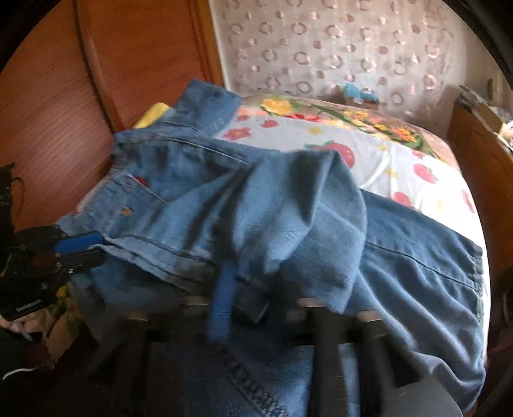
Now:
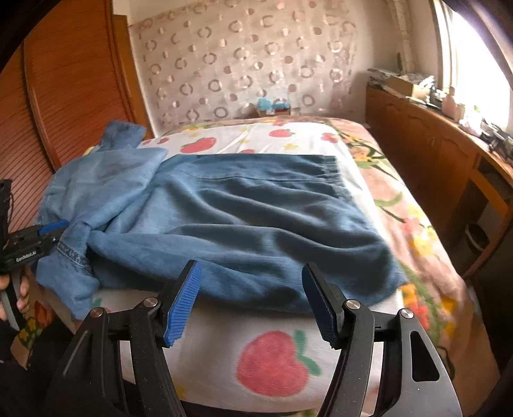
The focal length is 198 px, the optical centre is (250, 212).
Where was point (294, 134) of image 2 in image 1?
[437, 181]
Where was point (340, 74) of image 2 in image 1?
[433, 82]
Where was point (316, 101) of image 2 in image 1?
[405, 102]
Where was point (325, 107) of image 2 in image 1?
[413, 111]
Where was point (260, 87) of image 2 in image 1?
[349, 71]
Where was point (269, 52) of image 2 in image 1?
[363, 37]
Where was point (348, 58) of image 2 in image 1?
[443, 67]
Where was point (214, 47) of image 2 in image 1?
[304, 18]
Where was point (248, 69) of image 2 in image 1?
[339, 49]
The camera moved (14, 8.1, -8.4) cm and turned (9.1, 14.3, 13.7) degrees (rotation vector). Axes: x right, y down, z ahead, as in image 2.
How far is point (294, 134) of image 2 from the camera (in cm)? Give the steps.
In image 1: (437, 181)
Lens distortion: too large to triangulate
Depth ≈ 36.7 cm
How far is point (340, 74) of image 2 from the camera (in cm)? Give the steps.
In image 1: (433, 82)
Lens distortion: too large to triangulate
Depth ≈ 146.8 cm
